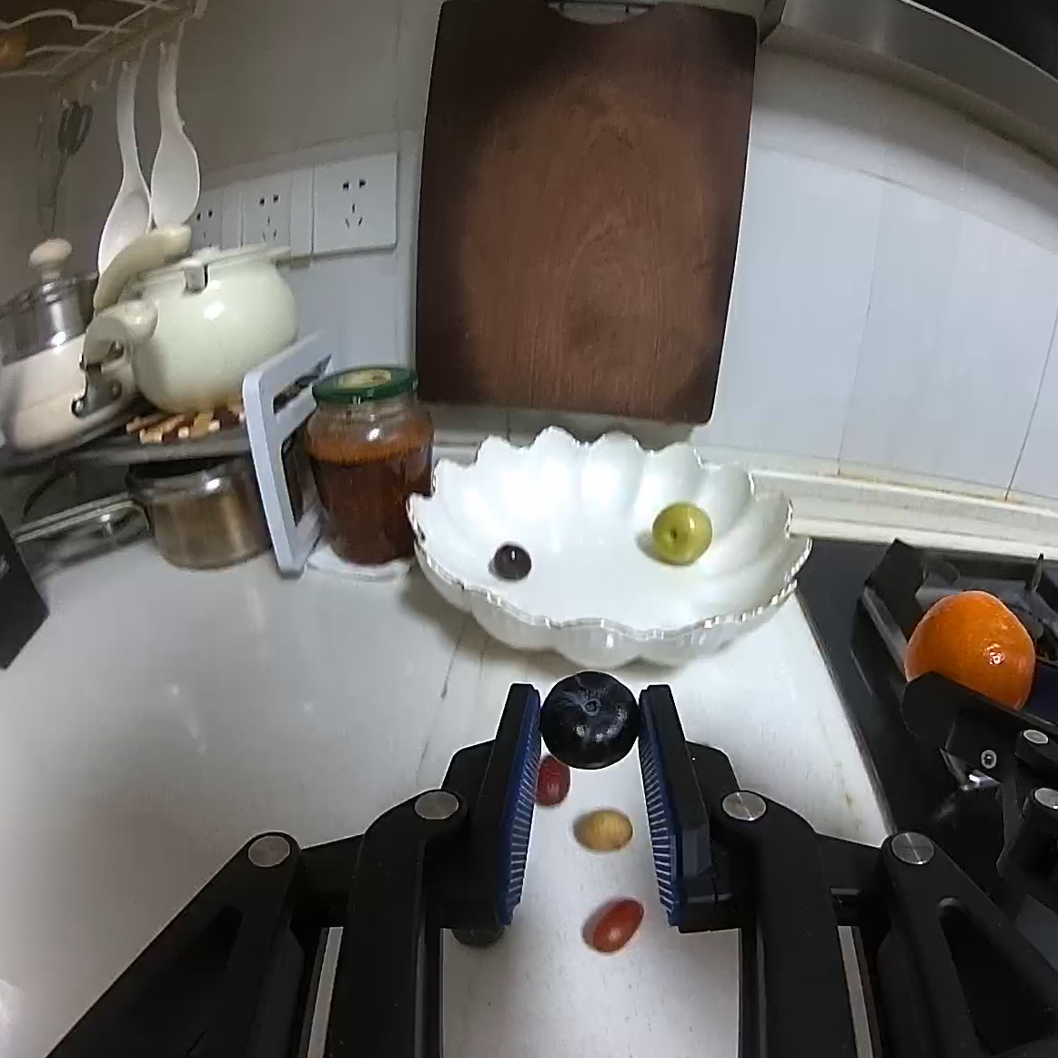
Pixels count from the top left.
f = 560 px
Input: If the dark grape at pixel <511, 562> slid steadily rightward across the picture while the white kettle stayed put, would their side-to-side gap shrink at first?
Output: no
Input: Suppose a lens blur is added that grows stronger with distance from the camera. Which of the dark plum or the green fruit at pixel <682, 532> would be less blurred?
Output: the dark plum
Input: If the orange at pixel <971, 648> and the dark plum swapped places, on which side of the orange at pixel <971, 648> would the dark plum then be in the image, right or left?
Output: right
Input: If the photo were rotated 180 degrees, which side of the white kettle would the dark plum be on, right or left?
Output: left
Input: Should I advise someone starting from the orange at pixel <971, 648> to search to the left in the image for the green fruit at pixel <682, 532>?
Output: yes
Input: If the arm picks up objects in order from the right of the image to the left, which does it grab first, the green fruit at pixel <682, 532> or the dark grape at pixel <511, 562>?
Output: the green fruit
